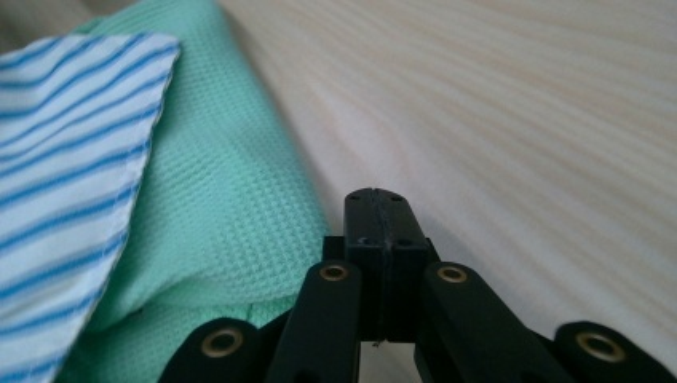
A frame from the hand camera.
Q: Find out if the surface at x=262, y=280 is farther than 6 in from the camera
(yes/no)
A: no
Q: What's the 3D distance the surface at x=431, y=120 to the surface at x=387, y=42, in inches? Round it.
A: That's roughly 2 in.
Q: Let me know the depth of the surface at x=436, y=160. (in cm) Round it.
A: Estimated at 13 cm.
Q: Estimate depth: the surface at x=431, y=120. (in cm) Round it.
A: That's 13 cm.
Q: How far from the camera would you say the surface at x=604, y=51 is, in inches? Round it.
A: About 5 in from the camera.
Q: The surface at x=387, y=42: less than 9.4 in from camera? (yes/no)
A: yes
